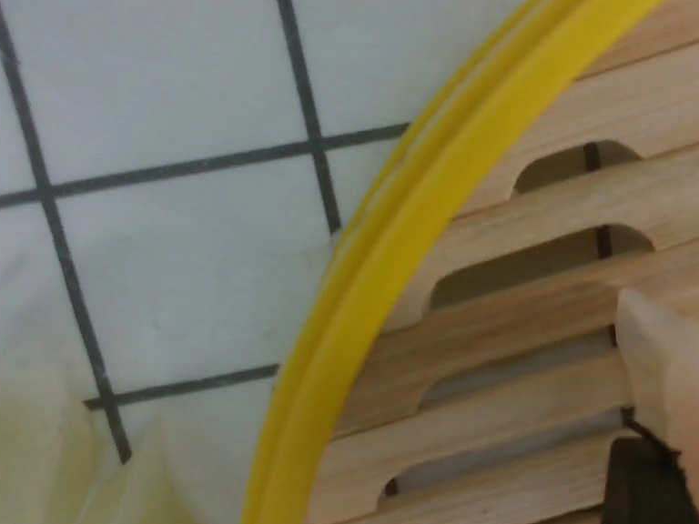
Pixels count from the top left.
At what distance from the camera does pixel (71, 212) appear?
I'd say 151 millimetres.

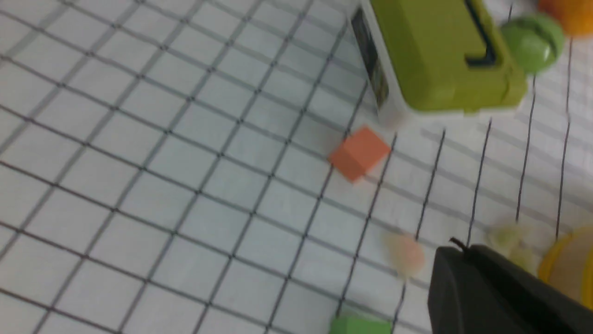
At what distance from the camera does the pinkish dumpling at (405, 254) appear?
I'd say 368 millimetres.

